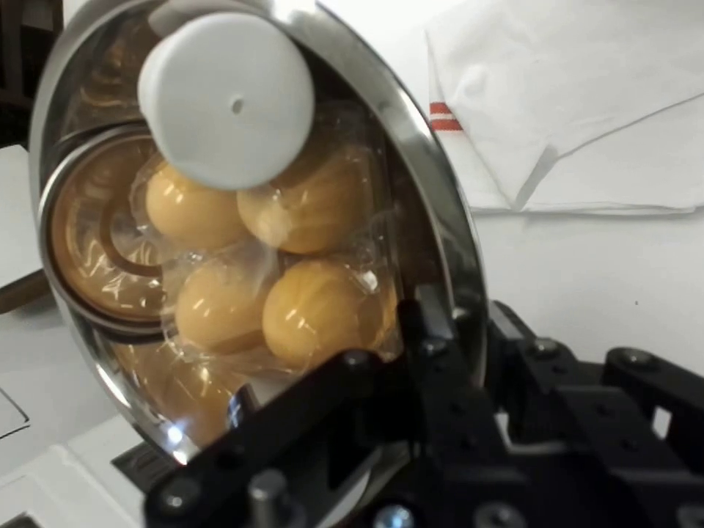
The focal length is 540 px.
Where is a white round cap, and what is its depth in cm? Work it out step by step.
Location: (224, 81)
Edges: (156, 144), (302, 57)
Size in the image = sqrt((302 - 156)^2 + (144 - 57)^2) = 170 px
Actual size ≈ 4.5 cm
Depth = focal length * actual size / size in the image = 540 * 4.5 / 170 = 14.3 cm
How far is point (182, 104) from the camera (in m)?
0.138
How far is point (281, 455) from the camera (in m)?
0.092
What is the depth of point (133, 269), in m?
0.237
